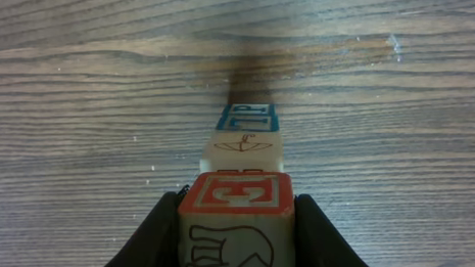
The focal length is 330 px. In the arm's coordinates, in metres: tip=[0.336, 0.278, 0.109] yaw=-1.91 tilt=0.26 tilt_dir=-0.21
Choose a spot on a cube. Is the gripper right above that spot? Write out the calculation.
Cube: at (236, 209)
Going straight down, the gripper lands at: (247, 212)
Offset right in the image ~ -0.002 m
Offset up in the image ~ 0.009 m
Image right, in the arm's axes = (cos(yaw), sin(yaw)) = (cos(-1.91), sin(-1.91)) = (-0.333, -0.943)
Image up, in the arm's axes = (-sin(yaw), cos(yaw)) = (0.943, -0.333)
Move = offset right * image right + offset up * image up = -0.002 * (-0.333, -0.943) + 0.009 * (0.943, -0.333) = (0.009, -0.001) m
New position = tip + move = (0.336, 0.278) + (0.009, -0.001) = (0.345, 0.277) m
Length of the move = sqrt(0.009**2 + (-0.001)**2) = 0.009 m
Lined up (within 0.02 m)? 0.009 < 0.02, so yes
